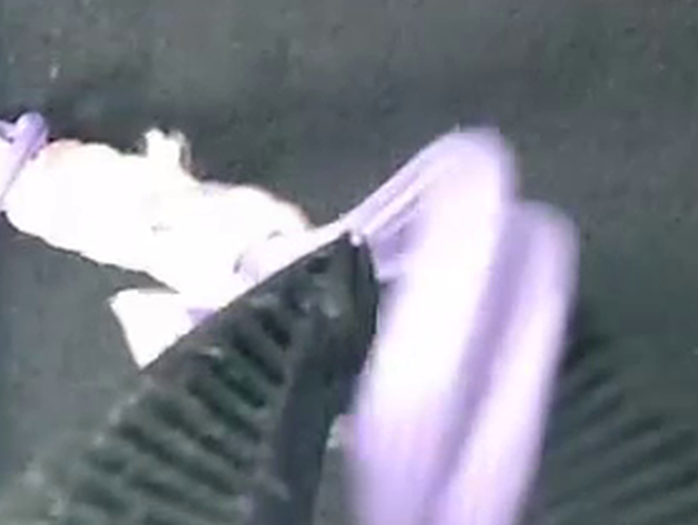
Could you estimate how far point (598, 54) is from the camera, in centimetres?
Answer: 18.2
For this image, determine the depth of point (638, 8). (in centimetres)
Answer: 18.1
Determine the distance from point (322, 156) to point (638, 8). (in centimetres)
Answer: 5.7
Can you tell how far point (53, 300) is from the camera, in centimetres?
Answer: 18.8
Looking at this photo, is point (159, 385) or point (267, 144) farther from where the picture was taken?
Answer: point (267, 144)
the depth at point (322, 156), in centimetres?
Answer: 18.4
